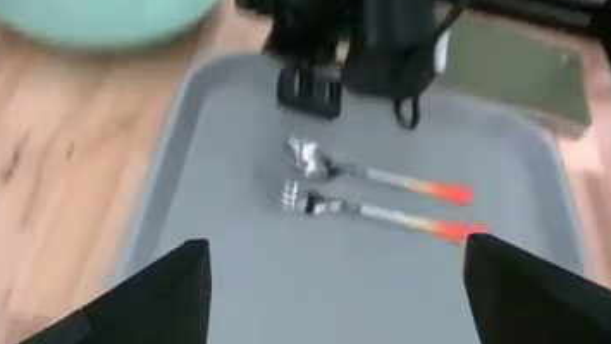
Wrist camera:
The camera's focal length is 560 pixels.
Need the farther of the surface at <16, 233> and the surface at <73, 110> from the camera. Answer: The surface at <73, 110>
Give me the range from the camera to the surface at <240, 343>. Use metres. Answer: Around 0.374m
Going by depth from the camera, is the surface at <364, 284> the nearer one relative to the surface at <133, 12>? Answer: Yes
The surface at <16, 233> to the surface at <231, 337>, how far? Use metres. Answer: Around 0.170m
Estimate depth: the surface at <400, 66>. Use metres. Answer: Around 0.361m
